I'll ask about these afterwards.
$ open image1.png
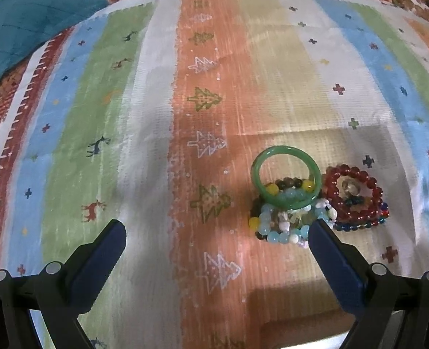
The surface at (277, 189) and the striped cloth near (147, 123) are 17.2cm apart.
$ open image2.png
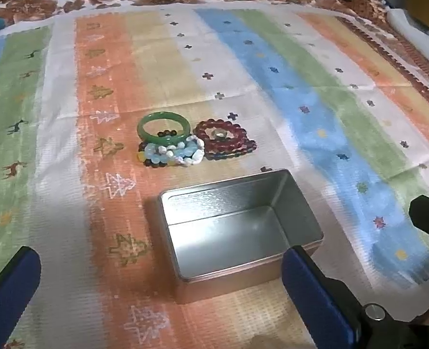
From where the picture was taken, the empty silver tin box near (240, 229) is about 32.9cm away.
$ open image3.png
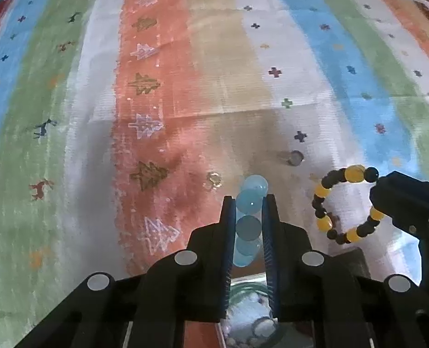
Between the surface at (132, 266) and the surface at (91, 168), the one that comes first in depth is the surface at (132, 266).
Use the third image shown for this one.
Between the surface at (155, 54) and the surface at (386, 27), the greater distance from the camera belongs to the surface at (386, 27).
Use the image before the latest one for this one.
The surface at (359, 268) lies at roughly 30.8cm from the camera.
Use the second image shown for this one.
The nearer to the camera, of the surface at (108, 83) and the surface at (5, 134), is the surface at (5, 134).
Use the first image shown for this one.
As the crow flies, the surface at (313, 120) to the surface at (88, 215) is 29.4cm.
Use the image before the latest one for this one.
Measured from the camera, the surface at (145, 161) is 37.3cm away.
